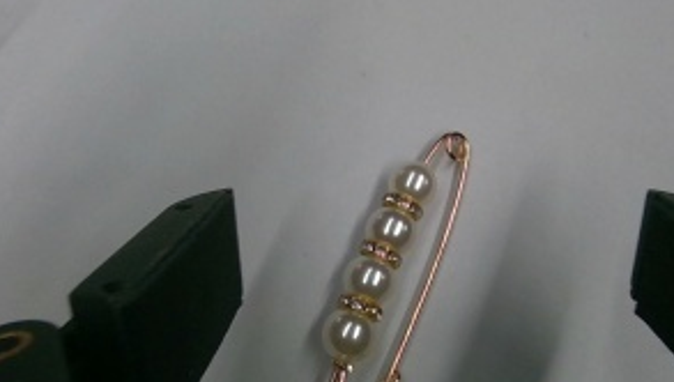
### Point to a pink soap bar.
Not found.

### How much distance separates the camera from the pearl pin? Round it. Spell it out.
Eleven centimetres.

### In this picture, how far from the camera is the surface at (261, 196)? Round it. Spell it out.
Thirteen centimetres.

### Depth estimate for the surface at (622, 72), please. Round it. Spell it out.
Fourteen centimetres.

